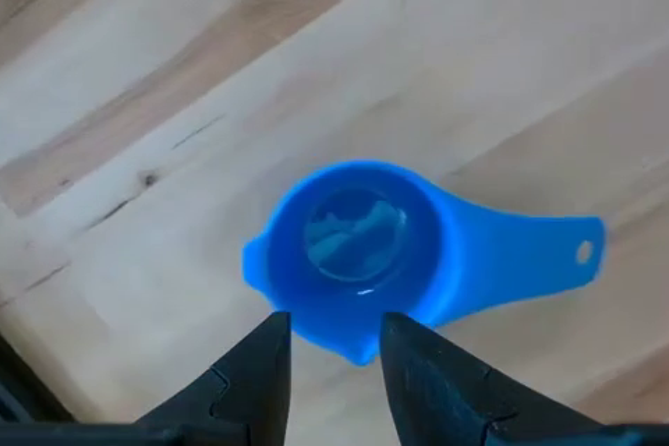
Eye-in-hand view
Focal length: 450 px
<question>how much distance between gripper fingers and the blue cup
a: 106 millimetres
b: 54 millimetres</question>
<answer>a</answer>
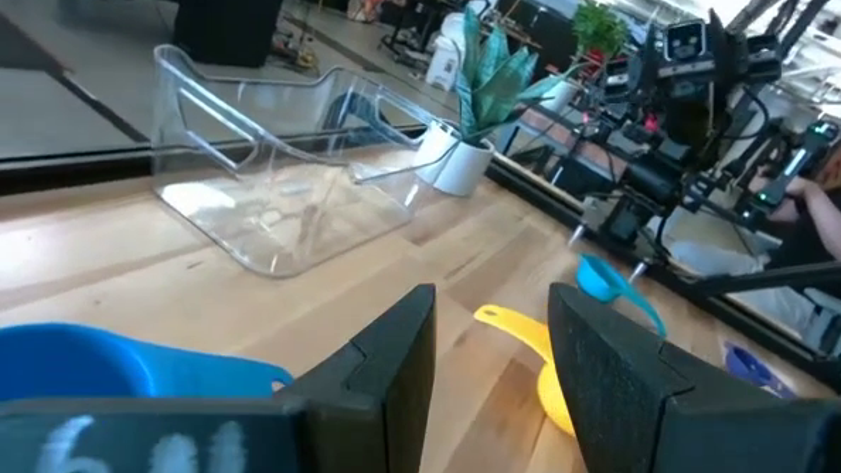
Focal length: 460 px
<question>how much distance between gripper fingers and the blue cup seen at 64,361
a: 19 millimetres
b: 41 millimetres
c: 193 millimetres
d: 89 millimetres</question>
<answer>c</answer>
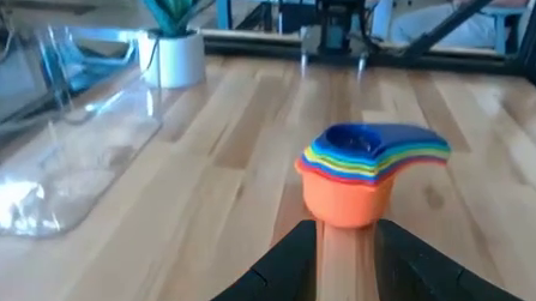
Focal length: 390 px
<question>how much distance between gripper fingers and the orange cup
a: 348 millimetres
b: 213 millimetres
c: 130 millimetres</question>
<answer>b</answer>
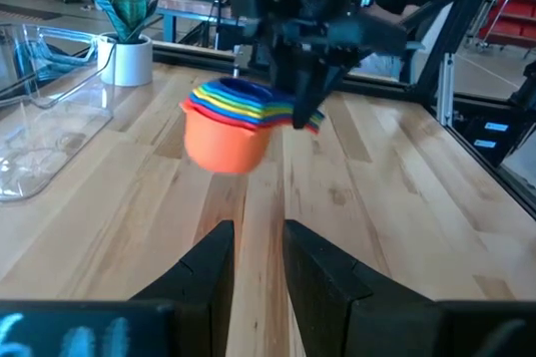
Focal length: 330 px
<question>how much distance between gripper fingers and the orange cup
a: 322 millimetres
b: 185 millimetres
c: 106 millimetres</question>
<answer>b</answer>
